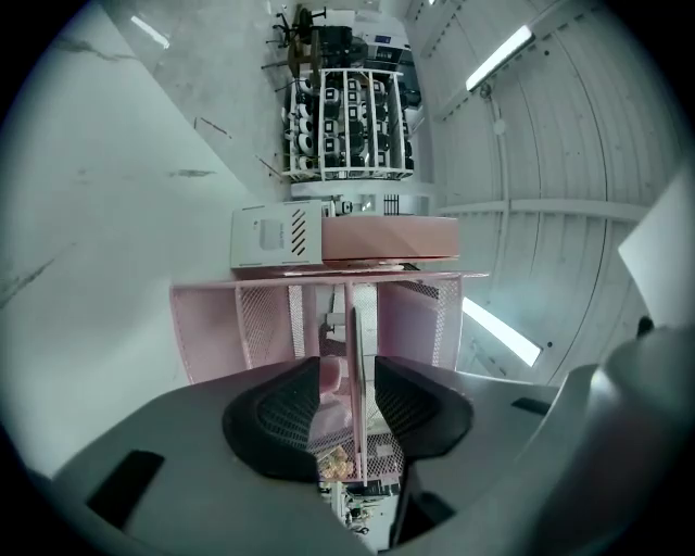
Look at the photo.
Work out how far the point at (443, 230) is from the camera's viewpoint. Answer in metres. From where the picture was taken, the point at (443, 230) is about 0.21 m away.
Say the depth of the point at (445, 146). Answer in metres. From the viewpoint of this photo, the point at (445, 146) is 2.38 m away.
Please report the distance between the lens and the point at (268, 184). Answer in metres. From the lens, the point at (268, 184) is about 1.81 m away.
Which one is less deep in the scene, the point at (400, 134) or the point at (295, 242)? Comparing the point at (400, 134) and the point at (295, 242), the smaller distance from the camera belongs to the point at (295, 242).
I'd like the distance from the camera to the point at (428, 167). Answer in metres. The depth at the point at (428, 167) is 2.79 m.
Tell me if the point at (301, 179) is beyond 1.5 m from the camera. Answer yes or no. Yes.
